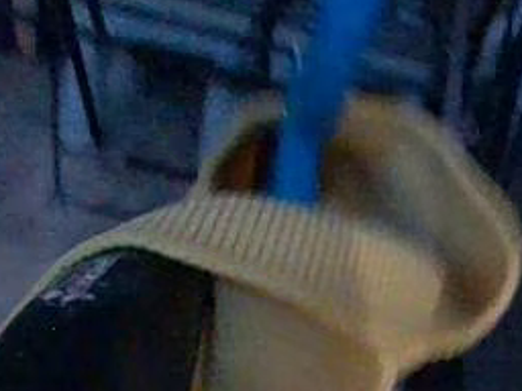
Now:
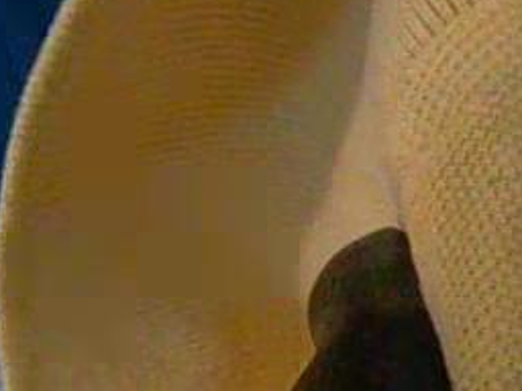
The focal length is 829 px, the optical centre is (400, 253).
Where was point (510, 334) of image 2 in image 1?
moved
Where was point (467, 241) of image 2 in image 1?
moved
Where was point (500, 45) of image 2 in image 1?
moved
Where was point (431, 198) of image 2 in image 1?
moved
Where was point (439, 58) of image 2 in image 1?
moved
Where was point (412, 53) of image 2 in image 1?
moved
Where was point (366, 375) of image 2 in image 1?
on the gripper
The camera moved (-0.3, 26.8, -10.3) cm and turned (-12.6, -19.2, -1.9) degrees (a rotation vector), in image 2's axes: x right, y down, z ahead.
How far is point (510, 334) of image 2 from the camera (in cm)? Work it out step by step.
In image 1: it moved, so can't triangulate
Depth by eye ≈ 6.3 cm
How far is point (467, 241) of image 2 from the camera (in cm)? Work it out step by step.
In image 1: it moved, so can't triangulate
Depth by eye ≈ 6.3 cm
